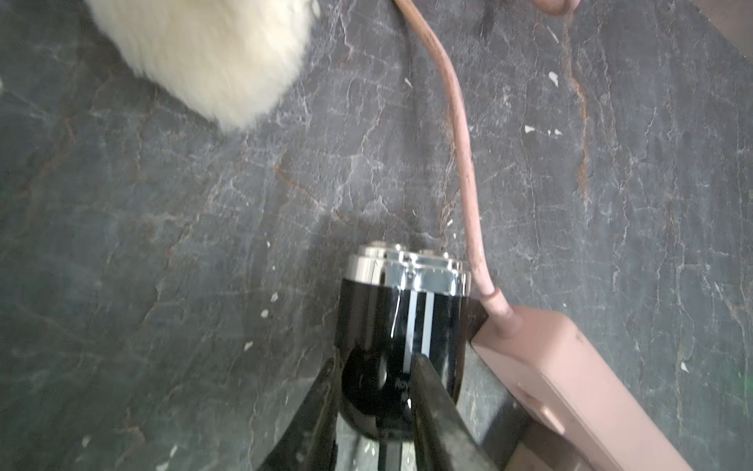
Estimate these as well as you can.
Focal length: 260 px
Getting the TCP in line with the black shaver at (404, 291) takes 0.01 metres to the right and 0.03 metres up.
Along the gripper's pointing direction, the black shaver lies ahead of the fingertips by 0.01 metres.
